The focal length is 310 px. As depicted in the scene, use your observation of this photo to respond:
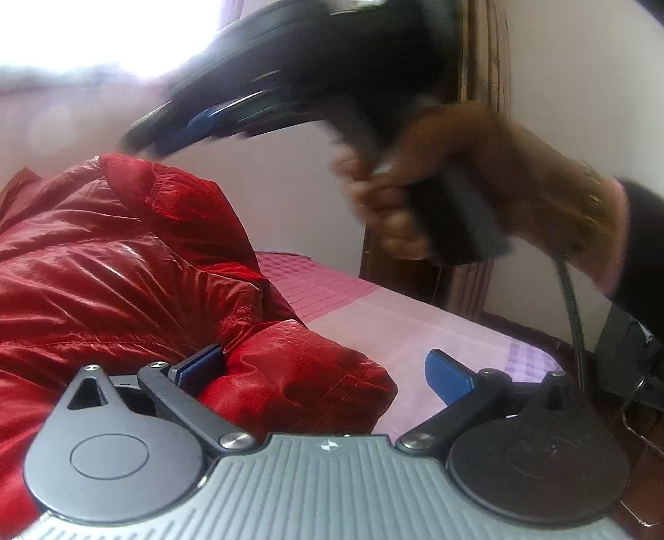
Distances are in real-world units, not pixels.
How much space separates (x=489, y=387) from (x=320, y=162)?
0.73 m

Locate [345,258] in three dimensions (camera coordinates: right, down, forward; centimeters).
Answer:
(3.9, -5.6, 86.8)

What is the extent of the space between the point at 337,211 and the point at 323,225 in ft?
0.20

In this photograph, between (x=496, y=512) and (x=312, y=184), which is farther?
(x=312, y=184)

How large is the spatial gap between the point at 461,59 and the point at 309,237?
1151 mm

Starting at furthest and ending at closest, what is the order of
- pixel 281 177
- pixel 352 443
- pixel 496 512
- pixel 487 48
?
pixel 487 48 → pixel 281 177 → pixel 352 443 → pixel 496 512

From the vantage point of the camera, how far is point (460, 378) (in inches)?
3.99

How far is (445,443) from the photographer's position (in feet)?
0.19

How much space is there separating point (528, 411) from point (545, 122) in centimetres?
170.9

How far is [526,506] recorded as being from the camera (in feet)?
0.11

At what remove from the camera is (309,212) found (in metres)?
0.74

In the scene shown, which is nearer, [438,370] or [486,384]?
[486,384]

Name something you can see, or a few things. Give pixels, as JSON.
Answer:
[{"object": "pink bed", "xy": [436, 332]}, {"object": "cable", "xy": [573, 316]}, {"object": "shiny red padded jacket", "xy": [104, 266]}]

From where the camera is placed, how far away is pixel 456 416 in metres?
0.07

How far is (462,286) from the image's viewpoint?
1.40 m

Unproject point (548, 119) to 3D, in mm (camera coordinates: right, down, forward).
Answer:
(1107, -806, 1127)

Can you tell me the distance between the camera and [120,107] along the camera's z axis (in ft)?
1.36

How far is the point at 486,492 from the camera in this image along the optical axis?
0.132 ft
